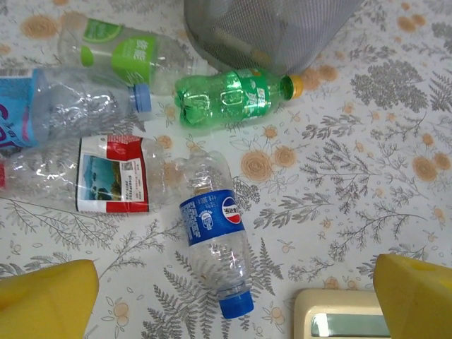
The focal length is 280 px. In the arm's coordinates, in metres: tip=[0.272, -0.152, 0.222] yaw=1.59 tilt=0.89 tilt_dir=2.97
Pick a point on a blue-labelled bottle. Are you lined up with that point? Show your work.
Blue-labelled bottle: pixel (220, 259)
Going straight down, the gripper lands at: (186, 285)
Offset right in the picture ≈ 0.024 m
Offset up in the picture ≈ 0.020 m
Picture right, in the arm's axes = (cos(yaw), sin(yaw)) = (cos(1.59), sin(1.59)) = (-0.019, 1.000)
Picture up, in the arm's axes = (-sin(yaw), cos(yaw)) = (-1.000, -0.019)
Move = offset right * picture right + offset up * picture up = 0.024 * (-0.019, 1.000) + 0.020 * (-1.000, -0.019) = (-0.020, 0.024) m
New position = tip + move = (0.272, -0.152) + (-0.020, 0.024) = (0.252, -0.128) m
Length of the move = sqrt((-0.020)^2 + 0.024^2) = 0.031 m
Lined up (within 0.02 m)? 0.031 >= 0.02, so no
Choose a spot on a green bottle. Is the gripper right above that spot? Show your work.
Green bottle: pixel (236, 95)
Going straight down, the gripper lands at: (186, 285)
Offset right in the picture ≈ 0.040 m
Offset up in the picture ≈ 0.194 m
Picture right, in the arm's axes = (cos(yaw), sin(yaw)) = (cos(1.59), sin(1.59)) = (-0.019, 1.000)
Picture up, in the arm's axes = (-sin(yaw), cos(yaw)) = (-1.000, -0.019)
Move = offset right * picture right + offset up * picture up = 0.040 * (-0.019, 1.000) + 0.194 * (-1.000, -0.019) = (-0.195, 0.036) m
New position = tip + move = (0.272, -0.152) + (-0.195, 0.036) = (0.077, -0.116) m
Length of the move = sqrt((-0.195)^2 + 0.036^2) = 0.198 m
Lined up (within 0.02 m)? 0.198 >= 0.02, so no
